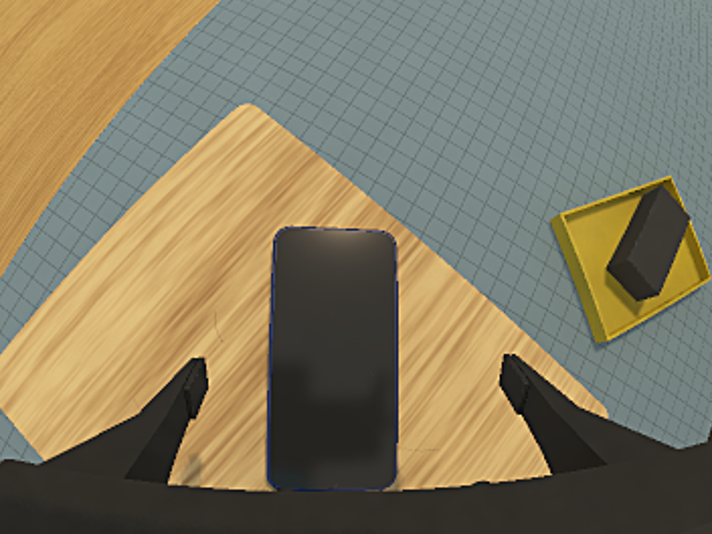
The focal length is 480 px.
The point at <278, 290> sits ten inches from the camera.
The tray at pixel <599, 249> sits twelve inches from the camera.
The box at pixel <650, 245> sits eleven inches from the camera.
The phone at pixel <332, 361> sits ten inches from the camera.
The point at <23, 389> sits nine inches from the camera.
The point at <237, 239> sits eleven inches from the camera.
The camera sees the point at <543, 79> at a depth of thirteen inches.
